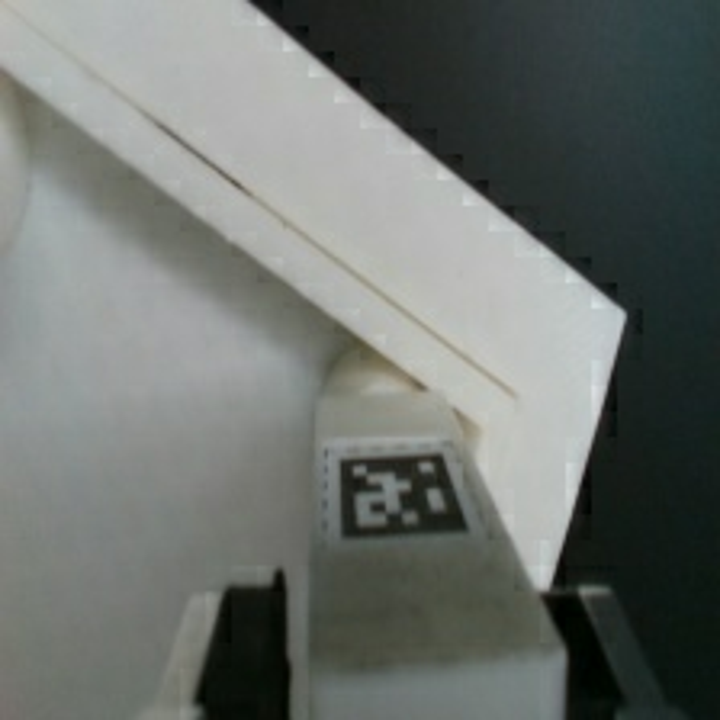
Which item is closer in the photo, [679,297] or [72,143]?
[72,143]

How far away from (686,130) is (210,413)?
144 millimetres

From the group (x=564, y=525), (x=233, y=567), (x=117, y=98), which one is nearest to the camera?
(x=117, y=98)

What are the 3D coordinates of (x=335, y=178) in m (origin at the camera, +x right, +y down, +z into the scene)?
(-0.006, -0.022, 0.111)

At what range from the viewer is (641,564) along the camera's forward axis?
0.164m

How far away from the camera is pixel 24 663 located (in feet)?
0.484

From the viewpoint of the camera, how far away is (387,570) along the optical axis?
6.7 centimetres

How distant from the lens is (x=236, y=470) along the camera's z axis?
5.71 inches

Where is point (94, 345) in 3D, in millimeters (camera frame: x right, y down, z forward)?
(-73, -1, 138)

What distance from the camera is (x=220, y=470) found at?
0.145 metres

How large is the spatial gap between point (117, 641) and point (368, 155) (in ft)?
0.357

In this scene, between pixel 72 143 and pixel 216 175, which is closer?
pixel 216 175

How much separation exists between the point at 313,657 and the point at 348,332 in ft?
0.289

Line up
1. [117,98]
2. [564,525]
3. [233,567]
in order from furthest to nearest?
[233,567]
[564,525]
[117,98]

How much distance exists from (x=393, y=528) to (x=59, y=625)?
122mm

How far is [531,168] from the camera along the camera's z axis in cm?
14.5

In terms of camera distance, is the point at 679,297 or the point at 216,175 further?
the point at 679,297

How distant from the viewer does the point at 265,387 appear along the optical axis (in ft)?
0.468

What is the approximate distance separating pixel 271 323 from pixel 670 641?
0.466 ft

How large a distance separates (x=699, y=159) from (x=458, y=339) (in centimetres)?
8.7

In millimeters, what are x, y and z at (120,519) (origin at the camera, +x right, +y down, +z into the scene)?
(-69, 26, 144)

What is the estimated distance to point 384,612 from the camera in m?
0.061

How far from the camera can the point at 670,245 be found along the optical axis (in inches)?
5.95
